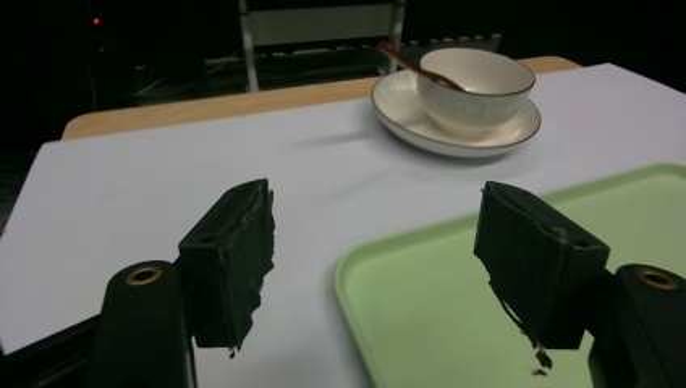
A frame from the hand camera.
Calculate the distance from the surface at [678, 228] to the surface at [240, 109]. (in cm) 47 cm
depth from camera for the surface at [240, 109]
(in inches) 18 in
